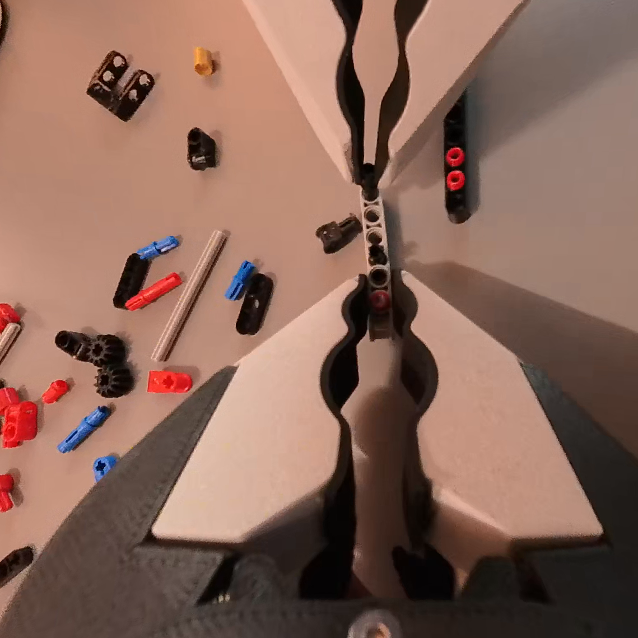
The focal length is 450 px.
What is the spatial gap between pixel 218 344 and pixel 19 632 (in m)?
0.122

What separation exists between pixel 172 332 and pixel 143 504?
115 millimetres

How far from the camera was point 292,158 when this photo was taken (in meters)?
0.178

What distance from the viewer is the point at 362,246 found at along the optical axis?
160 millimetres

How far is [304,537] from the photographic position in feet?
0.229

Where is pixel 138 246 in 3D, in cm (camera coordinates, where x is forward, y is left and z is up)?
(20.1, 7.3, 3.0)

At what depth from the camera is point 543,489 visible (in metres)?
0.065

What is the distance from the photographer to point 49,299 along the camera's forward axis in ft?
0.705

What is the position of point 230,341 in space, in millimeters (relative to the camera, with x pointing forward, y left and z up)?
(175, 32, -9)

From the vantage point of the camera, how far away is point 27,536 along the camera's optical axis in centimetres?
19.5

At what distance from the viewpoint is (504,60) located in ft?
0.495

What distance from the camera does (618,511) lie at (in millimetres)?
60

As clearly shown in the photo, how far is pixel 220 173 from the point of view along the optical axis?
0.625 ft

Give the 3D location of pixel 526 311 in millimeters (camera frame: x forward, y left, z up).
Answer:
(134, -66, 2)
